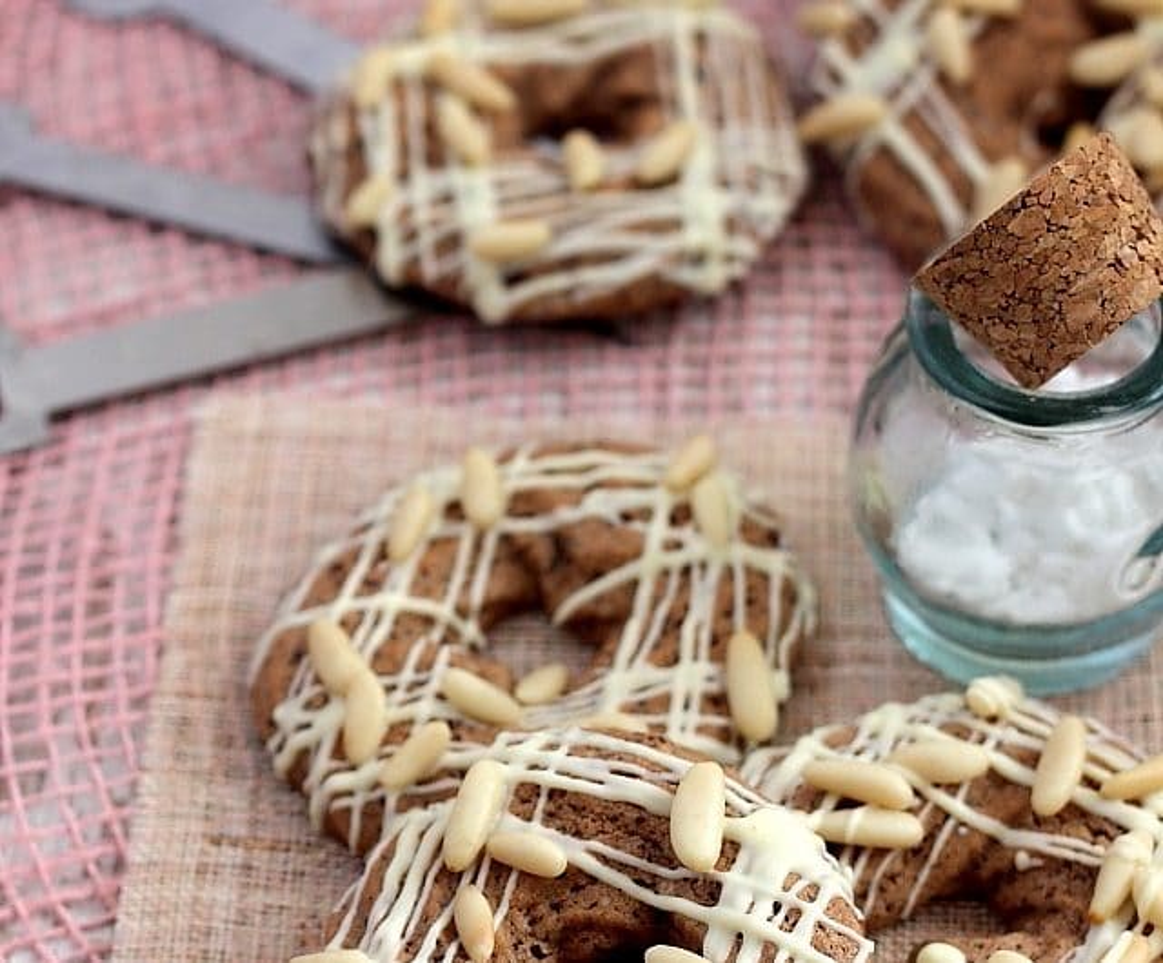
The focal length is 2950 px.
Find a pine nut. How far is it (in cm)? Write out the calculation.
Location: (473, 814)
Edges: (453, 871), (493, 760)
Size in the image = sqrt((493 - 453)^2 + (871 - 760)^2) = 118 px
Actual size: about 1.3 cm
Distance = focal length * actual size / size in the image = 2950 * 1.3 / 118 = 32.5 cm
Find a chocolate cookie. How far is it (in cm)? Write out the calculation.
Location: (502, 556)
Edges: (257, 698), (785, 551)
Size in the image = sqrt((785 - 257)^2 + (698 - 551)^2) = 548 px
Actual size: about 7.0 cm
Distance = focal length * actual size / size in the image = 2950 * 7.0 / 548 = 37.7 cm
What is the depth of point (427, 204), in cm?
42.1
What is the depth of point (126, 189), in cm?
44.2
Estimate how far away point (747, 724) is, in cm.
36.3
